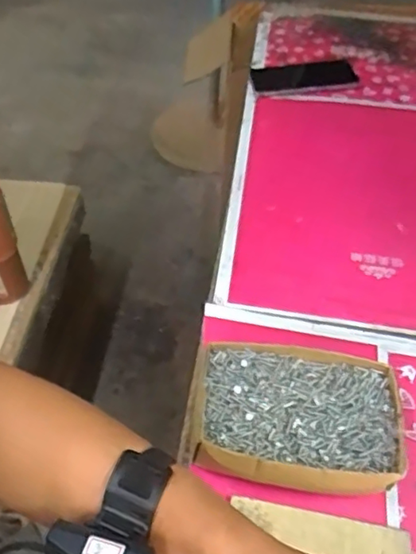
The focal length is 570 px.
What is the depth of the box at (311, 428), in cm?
50.2
